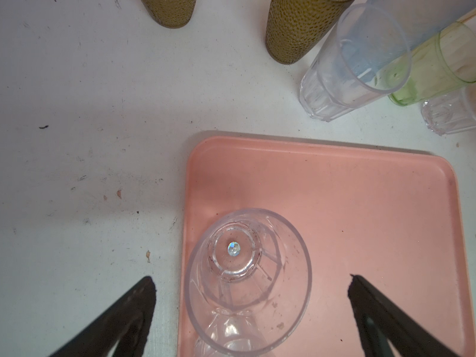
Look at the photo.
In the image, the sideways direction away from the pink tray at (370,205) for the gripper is left.
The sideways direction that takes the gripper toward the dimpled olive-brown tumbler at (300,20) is right.
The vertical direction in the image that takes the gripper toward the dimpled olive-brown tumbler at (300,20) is up.
